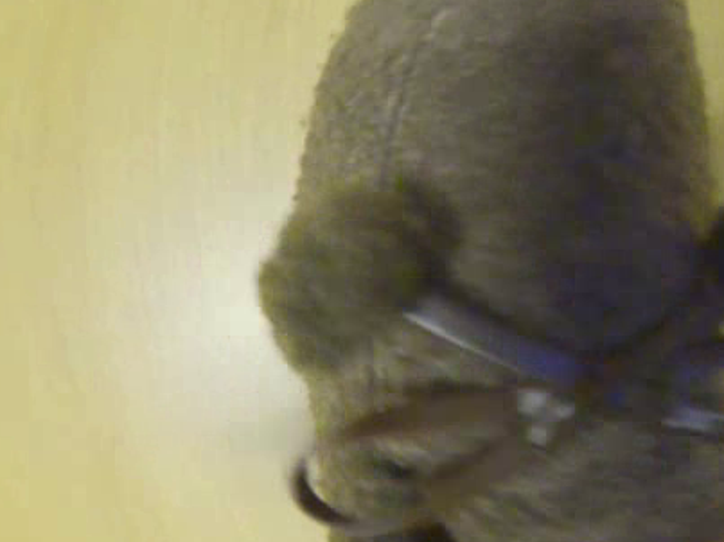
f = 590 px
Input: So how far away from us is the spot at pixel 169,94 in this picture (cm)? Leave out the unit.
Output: 16.6
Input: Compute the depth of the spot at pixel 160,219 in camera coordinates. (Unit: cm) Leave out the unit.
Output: 16.7
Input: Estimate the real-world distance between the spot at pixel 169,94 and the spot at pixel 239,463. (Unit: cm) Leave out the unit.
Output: 12.0
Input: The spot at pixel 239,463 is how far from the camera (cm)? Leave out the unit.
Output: 16.5
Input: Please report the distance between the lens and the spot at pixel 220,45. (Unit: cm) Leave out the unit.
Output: 16.3
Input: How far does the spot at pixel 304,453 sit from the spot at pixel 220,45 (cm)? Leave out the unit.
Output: 13.2
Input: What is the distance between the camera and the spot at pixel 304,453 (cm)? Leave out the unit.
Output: 16.1
